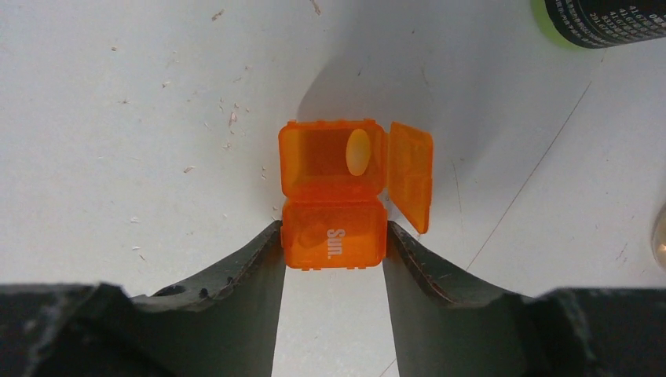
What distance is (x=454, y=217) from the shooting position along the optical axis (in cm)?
15.7

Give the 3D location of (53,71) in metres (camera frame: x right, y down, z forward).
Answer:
(-0.109, -0.046, 0.129)

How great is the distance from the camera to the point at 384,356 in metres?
0.174

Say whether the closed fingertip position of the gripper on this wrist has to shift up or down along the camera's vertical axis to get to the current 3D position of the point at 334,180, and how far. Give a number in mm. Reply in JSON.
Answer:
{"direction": "up", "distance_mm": 21}

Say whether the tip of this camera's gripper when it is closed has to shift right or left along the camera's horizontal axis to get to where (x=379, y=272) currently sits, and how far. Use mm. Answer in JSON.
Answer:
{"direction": "right", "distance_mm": 21}

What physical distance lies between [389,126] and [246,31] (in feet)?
0.225

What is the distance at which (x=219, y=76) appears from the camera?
0.134m

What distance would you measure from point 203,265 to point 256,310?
0.074 metres

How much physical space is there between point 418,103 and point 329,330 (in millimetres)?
116

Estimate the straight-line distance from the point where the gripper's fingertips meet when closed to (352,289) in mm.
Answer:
35

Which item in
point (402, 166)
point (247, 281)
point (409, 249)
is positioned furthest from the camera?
point (402, 166)

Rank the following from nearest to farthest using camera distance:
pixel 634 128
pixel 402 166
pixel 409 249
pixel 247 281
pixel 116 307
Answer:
1. pixel 116 307
2. pixel 247 281
3. pixel 409 249
4. pixel 402 166
5. pixel 634 128

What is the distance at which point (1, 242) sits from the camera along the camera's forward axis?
0.473 ft

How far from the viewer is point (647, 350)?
3.1cm

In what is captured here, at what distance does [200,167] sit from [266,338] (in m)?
0.076

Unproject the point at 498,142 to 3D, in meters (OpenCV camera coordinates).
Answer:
(0.072, -0.021, 0.149)

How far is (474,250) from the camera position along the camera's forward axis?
162mm

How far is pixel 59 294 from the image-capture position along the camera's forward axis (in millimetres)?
35

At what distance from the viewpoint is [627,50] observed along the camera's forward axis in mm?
143

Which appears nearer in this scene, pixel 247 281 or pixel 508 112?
pixel 247 281

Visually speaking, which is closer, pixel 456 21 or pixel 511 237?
pixel 456 21

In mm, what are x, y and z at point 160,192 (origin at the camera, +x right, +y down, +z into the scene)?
(-75, 1, 144)

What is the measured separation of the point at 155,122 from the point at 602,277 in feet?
0.740

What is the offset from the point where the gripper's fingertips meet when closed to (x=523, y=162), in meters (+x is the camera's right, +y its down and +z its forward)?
(0.086, -0.030, 0.003)

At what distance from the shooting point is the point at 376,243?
129mm

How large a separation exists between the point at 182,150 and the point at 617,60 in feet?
0.622

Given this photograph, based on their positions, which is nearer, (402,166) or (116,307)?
(116,307)
